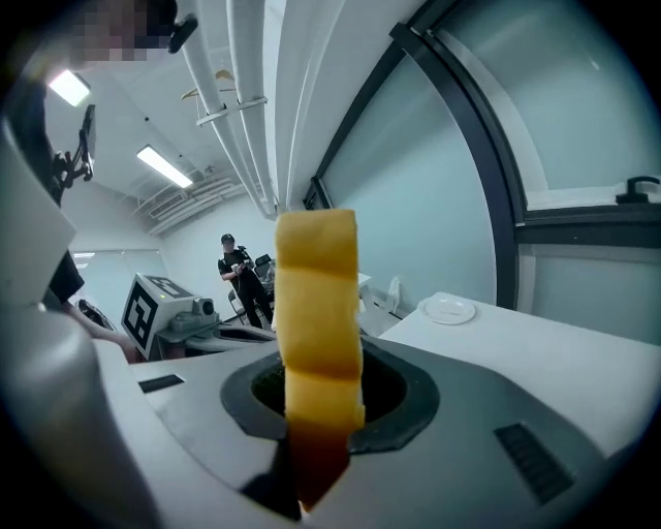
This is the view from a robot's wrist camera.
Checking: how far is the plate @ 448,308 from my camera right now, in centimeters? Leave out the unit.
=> 39.2
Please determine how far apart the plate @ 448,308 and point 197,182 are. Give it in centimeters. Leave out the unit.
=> 406.0
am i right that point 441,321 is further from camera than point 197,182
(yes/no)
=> No.
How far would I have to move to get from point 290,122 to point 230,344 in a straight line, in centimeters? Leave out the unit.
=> 143.7
